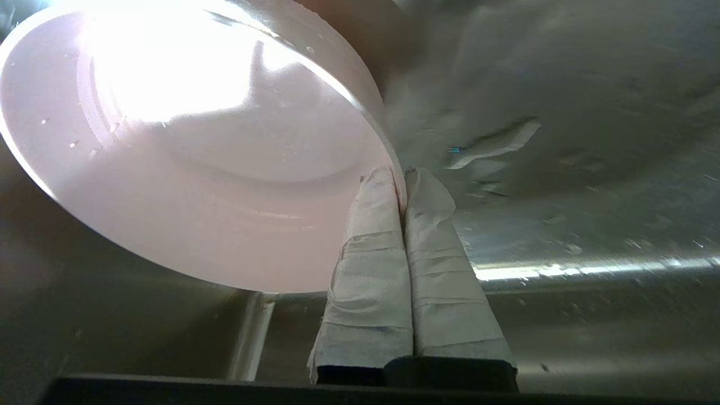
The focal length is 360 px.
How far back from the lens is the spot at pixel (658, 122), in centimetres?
about 14.6 centimetres
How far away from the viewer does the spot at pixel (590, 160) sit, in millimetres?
about 159 millimetres
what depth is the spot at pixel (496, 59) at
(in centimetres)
about 13.4 centimetres
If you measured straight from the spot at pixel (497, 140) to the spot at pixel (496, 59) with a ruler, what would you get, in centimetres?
about 3.5 centimetres
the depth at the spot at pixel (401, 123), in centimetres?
about 15.6 centimetres
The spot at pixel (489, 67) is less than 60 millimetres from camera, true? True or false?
false
